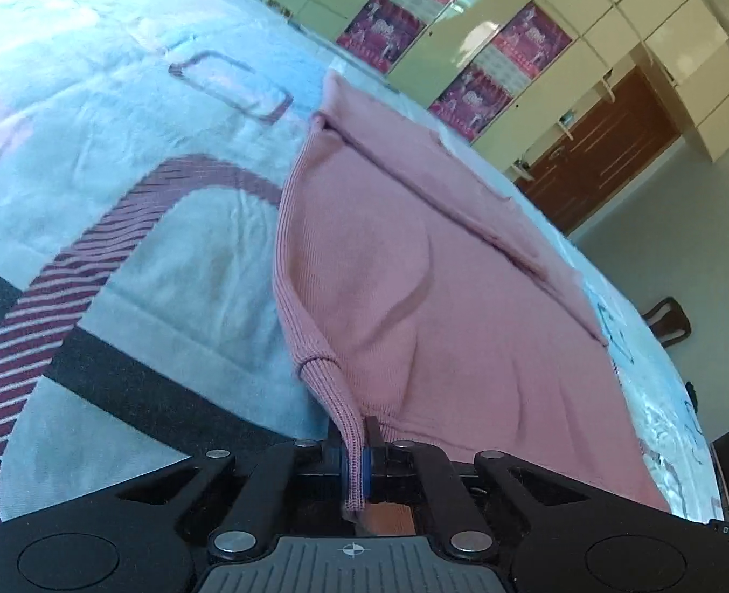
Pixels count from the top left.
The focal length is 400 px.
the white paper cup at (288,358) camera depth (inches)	Not in frame.
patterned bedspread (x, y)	(84,182)
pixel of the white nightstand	White nightstand not found.
